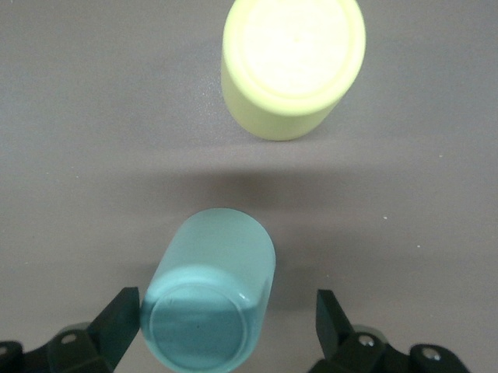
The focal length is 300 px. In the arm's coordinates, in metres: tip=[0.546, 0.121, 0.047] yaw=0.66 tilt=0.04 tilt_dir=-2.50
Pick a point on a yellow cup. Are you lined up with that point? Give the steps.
Yellow cup: pixel (292, 56)
Where the gripper would land: (231, 297)
Gap right in the image ≈ 0.030 m
Gap up in the image ≈ 0.115 m
Image right, in the arm's axes = (cos(yaw), sin(yaw)) = (cos(0.66), sin(0.66)) = (0.790, 0.613)
Image up, in the arm's axes = (-sin(yaw), cos(yaw)) = (-0.613, 0.790)
Move = gap right * image right + gap up * image up = 0.030 * (0.790, 0.613) + 0.115 * (-0.613, 0.790) = (-0.047, 0.109) m
Target = tip + move = (0.546, 0.121) + (-0.047, 0.109) = (0.499, 0.230) m
Distance to move = sqrt((-0.047)^2 + 0.109^2) = 0.119 m
Lined up (within 0.02 m)? 0.119 >= 0.02, so no
